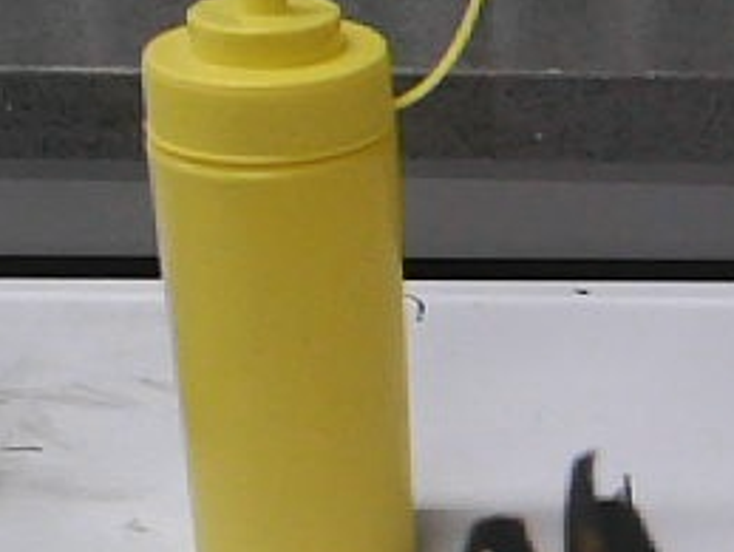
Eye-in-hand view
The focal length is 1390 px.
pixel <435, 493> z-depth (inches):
18
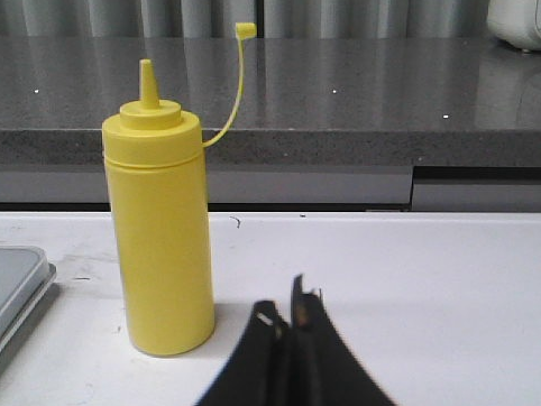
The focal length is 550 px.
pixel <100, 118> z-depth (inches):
24
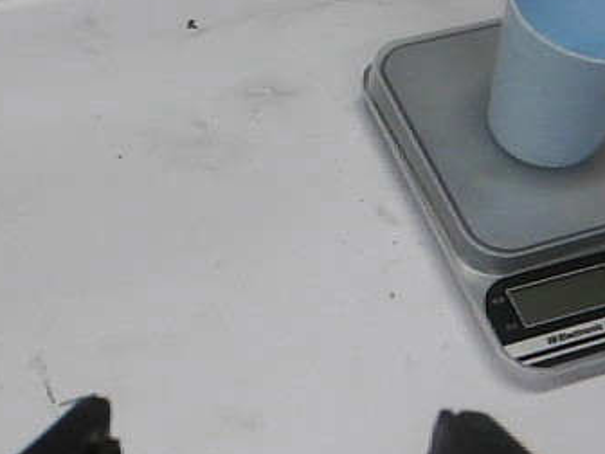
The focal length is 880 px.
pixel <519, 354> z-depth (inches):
16
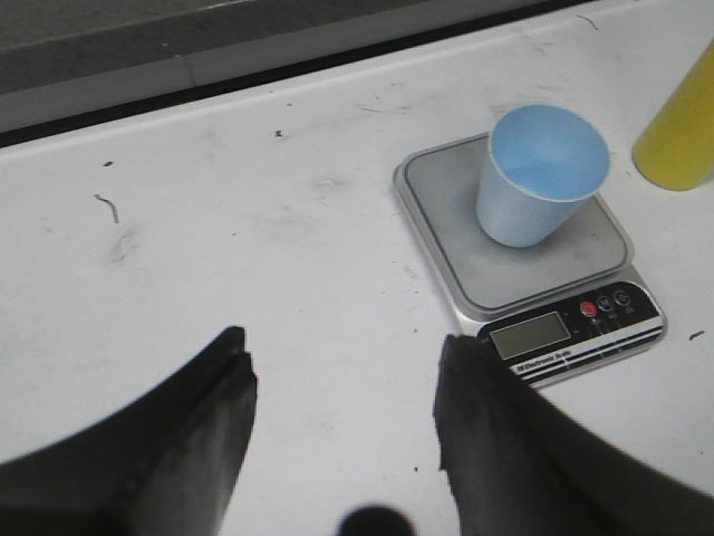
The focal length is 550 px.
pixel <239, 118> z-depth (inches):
20
